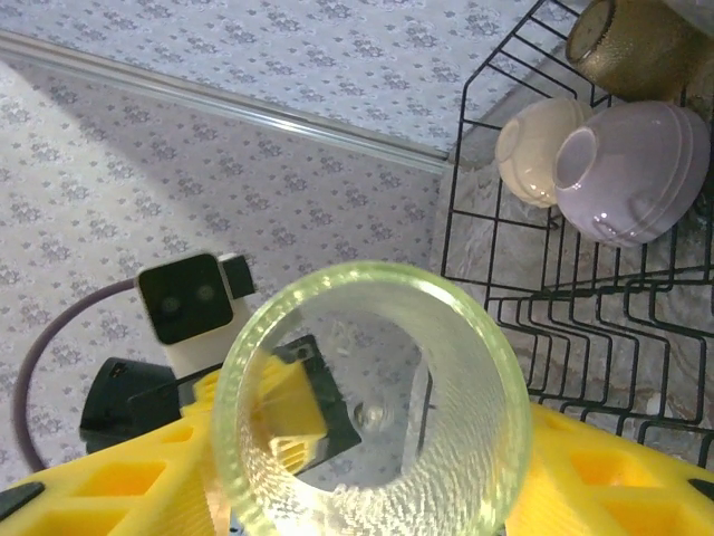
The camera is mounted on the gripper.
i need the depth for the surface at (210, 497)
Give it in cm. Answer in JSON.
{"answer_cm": 7.0}
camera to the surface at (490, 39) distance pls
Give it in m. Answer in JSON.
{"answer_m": 0.598}
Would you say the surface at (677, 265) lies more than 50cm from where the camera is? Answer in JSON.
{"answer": false}
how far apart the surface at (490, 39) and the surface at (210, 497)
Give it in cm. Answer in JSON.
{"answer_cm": 66.8}
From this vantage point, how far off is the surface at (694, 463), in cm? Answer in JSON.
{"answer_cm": 29.3}
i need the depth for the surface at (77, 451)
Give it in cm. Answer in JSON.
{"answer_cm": 73.5}
